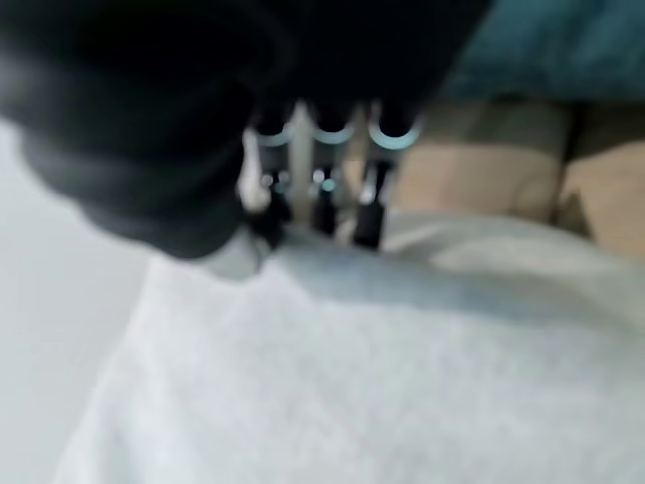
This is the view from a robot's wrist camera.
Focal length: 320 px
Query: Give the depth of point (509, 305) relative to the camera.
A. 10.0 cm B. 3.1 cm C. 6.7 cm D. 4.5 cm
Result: A
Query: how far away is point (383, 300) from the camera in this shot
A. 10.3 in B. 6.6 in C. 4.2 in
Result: C
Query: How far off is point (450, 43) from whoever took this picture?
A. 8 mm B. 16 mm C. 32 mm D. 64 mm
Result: D
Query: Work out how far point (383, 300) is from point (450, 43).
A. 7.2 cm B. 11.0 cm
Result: A
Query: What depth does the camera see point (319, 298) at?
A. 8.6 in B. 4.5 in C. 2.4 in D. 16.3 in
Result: B
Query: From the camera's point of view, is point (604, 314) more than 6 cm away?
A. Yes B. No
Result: A
